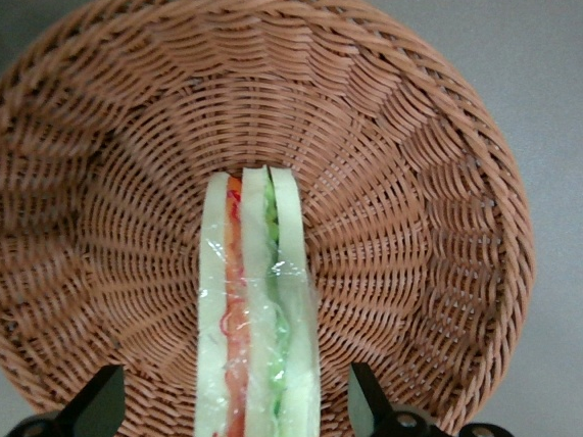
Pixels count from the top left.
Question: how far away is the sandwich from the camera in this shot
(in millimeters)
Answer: 166 mm.

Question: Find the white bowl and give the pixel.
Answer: White bowl not visible.

